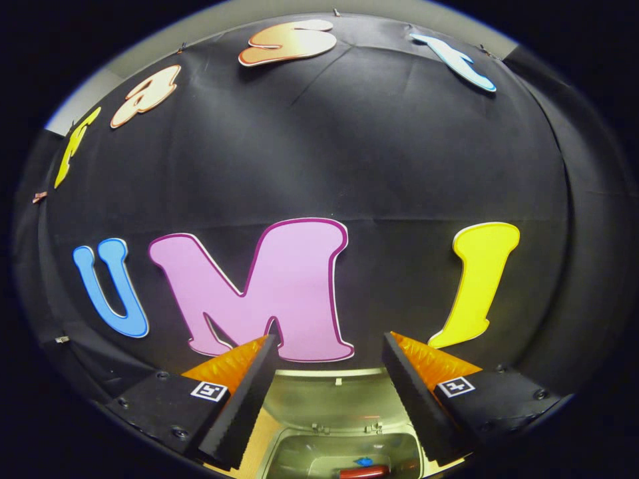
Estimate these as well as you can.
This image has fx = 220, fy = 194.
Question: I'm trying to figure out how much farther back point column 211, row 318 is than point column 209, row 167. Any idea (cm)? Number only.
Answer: 5

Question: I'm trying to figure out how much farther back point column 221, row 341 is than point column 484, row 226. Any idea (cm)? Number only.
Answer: 7

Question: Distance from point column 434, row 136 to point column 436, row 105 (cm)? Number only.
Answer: 8

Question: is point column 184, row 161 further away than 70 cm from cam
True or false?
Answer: false

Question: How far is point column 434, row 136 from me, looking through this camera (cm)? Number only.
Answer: 25

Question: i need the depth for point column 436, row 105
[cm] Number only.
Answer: 24

